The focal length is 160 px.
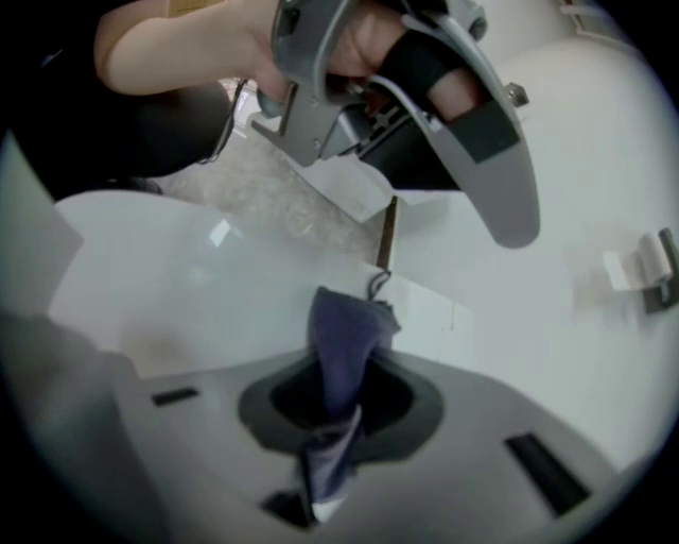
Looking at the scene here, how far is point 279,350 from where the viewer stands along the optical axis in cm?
8.8

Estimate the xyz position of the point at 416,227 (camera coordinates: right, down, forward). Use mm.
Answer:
(370, -214, 739)

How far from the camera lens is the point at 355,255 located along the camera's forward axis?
78.4 centimetres

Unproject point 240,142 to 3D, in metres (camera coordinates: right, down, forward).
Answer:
(-0.440, -0.554, 0.514)

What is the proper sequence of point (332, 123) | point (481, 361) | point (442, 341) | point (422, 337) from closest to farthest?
1. point (332, 123)
2. point (422, 337)
3. point (442, 341)
4. point (481, 361)

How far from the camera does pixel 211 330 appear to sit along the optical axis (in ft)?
0.227

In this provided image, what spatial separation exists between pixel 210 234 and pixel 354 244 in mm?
737

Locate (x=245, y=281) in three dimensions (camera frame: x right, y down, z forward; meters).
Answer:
(-0.055, 0.006, 0.083)

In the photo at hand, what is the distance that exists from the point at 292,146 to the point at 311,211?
24.59 inches

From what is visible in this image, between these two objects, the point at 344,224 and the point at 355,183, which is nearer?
the point at 355,183

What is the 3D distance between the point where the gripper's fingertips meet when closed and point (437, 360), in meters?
0.172

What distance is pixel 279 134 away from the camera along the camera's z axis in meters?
0.083

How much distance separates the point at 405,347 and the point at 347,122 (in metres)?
0.188

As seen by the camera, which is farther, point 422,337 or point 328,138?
point 422,337

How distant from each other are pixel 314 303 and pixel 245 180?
67.4 centimetres

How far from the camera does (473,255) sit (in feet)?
1.525

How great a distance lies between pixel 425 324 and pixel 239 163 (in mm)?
797

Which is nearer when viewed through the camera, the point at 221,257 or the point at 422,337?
the point at 221,257

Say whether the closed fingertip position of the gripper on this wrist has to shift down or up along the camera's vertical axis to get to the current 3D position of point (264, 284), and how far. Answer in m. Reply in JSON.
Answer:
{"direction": "up", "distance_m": 0.045}

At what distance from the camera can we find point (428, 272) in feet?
1.964

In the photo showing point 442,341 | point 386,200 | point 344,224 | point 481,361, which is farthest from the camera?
point 344,224

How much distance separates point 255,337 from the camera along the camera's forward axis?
0.082 metres

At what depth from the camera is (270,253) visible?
0.304 feet

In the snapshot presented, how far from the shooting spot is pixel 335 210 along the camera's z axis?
74.9 centimetres

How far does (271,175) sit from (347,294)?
2.284ft

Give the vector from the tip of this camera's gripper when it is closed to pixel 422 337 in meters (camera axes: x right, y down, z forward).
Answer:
(0.102, 0.025, 0.062)

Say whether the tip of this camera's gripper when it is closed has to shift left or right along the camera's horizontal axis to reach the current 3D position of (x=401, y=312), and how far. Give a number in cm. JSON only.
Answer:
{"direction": "right", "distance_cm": 6.7}
